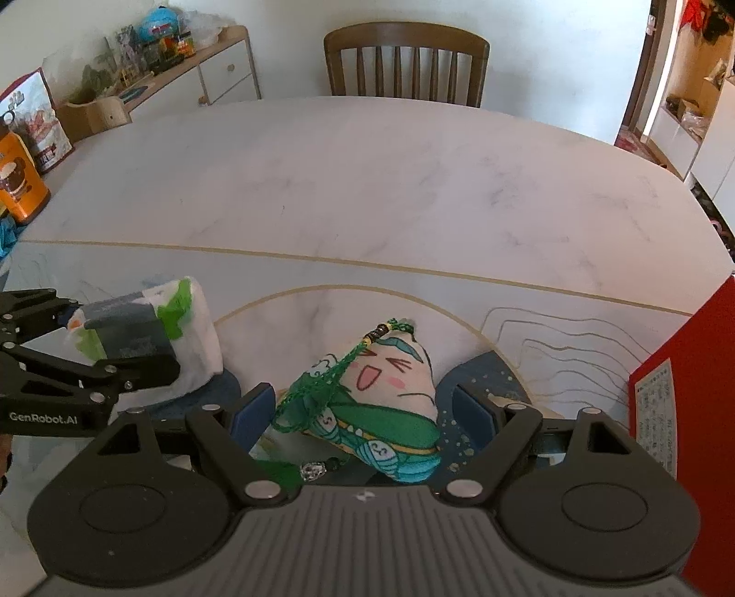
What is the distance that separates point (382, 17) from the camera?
0.748 m

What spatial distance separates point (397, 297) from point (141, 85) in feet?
2.799

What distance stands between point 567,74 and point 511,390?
111.1 cm

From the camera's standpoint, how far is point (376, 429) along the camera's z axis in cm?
13.4

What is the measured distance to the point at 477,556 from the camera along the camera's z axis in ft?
0.129

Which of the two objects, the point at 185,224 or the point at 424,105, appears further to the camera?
the point at 424,105

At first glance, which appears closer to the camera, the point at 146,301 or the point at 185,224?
the point at 146,301

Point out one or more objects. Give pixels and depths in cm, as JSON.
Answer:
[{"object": "plush dumpling charm", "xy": [385, 395], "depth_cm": 13.7}, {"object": "printed mat", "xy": [495, 381], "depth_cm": 18.2}]

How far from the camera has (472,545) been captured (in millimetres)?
42

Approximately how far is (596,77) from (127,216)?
1.249 meters

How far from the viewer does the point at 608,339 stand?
7.49 inches

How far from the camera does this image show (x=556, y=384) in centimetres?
17.7

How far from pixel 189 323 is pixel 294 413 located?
75 millimetres

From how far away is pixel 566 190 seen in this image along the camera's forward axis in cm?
27.9

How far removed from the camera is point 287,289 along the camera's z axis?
22.6 cm

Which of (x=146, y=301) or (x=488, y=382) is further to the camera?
(x=488, y=382)

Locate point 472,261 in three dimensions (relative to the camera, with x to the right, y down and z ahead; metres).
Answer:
(0.075, -0.032, 0.232)

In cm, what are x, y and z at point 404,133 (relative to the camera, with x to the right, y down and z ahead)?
(4.3, -18.7, 33.8)
